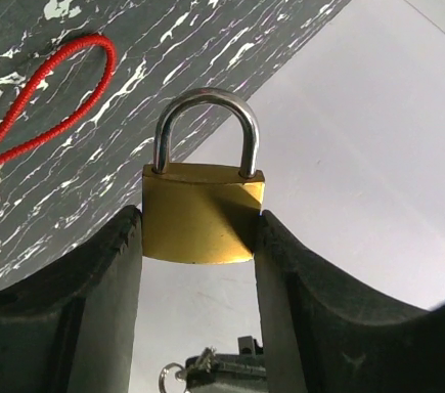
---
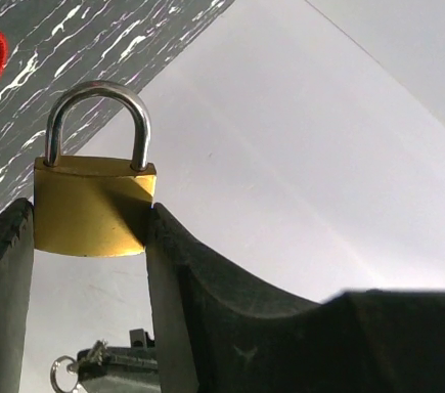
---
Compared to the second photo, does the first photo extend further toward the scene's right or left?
left
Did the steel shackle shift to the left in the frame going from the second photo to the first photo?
no
